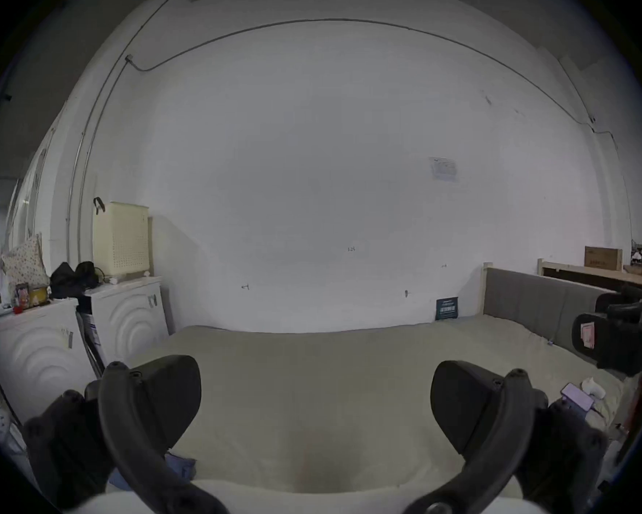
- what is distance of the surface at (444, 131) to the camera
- About 1115mm
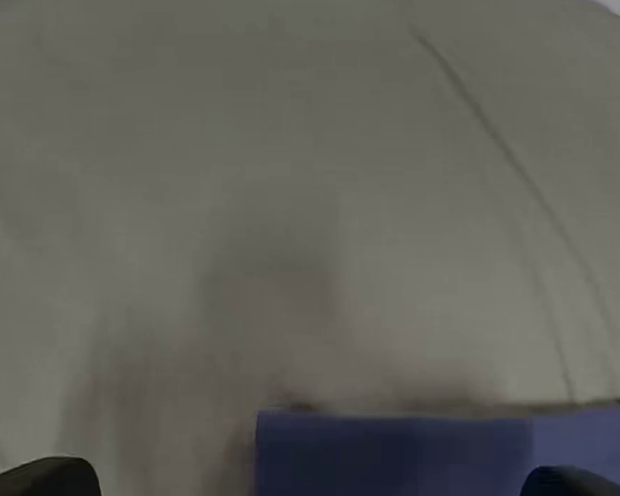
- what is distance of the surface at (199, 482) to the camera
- About 102mm
